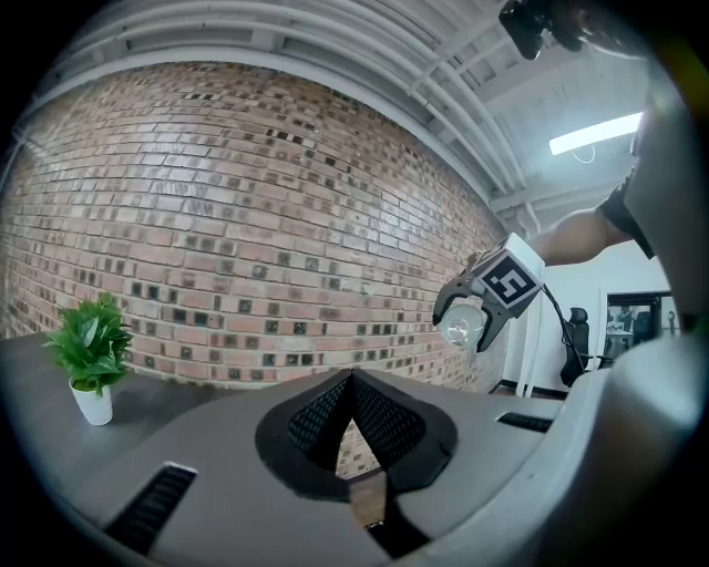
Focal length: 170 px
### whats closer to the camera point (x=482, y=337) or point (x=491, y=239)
point (x=482, y=337)

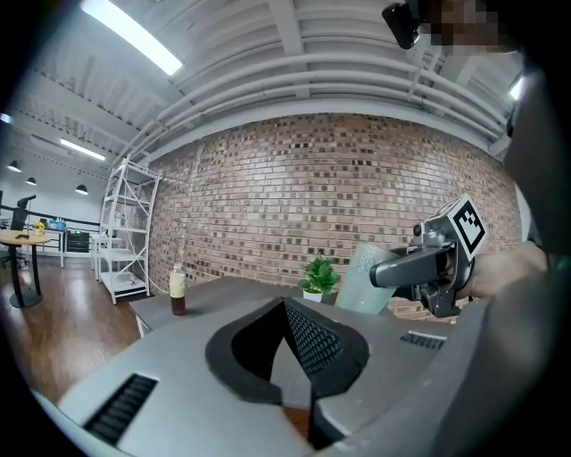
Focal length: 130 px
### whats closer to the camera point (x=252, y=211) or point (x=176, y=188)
point (x=252, y=211)

